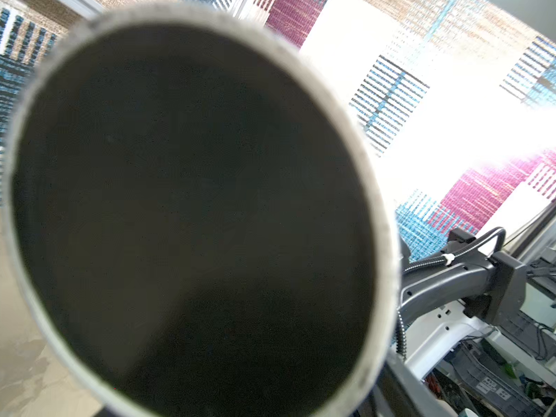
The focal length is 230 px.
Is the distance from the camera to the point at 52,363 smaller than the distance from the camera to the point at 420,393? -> no
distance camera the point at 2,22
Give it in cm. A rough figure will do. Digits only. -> 32
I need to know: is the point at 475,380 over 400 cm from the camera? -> no
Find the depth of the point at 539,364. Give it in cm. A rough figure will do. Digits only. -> 65
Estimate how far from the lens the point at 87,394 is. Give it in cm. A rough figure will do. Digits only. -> 30
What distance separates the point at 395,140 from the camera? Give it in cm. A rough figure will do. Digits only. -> 66
